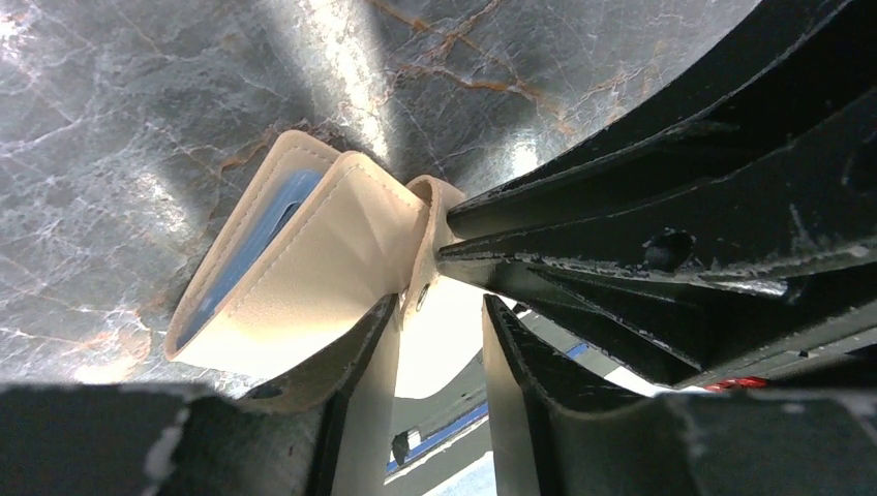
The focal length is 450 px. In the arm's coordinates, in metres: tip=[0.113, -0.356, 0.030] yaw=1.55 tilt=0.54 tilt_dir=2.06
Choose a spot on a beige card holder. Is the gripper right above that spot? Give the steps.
Beige card holder: pixel (363, 233)
Spot straight below the gripper: (436, 301)
Error right in the picture ≈ -0.021 m
Error up in the picture ≈ 0.032 m
Picture right, in the arm's axes = (cos(yaw), sin(yaw)) = (cos(1.55), sin(1.55)) = (0.021, 1.000)
Picture up, in the arm's axes = (-sin(yaw), cos(yaw)) = (-1.000, 0.021)
Move = error right * picture right + error up * picture up = -0.021 * (0.021, 1.000) + 0.032 * (-1.000, 0.021) = (-0.032, -0.020) m
Goal = tip + move = (0.113, -0.356) + (-0.032, -0.020) = (0.081, -0.376) m
Distance to move = sqrt((-0.032)^2 + (-0.020)^2) = 0.038 m
Lined up (within 0.02 m)? 0.038 >= 0.02, so no
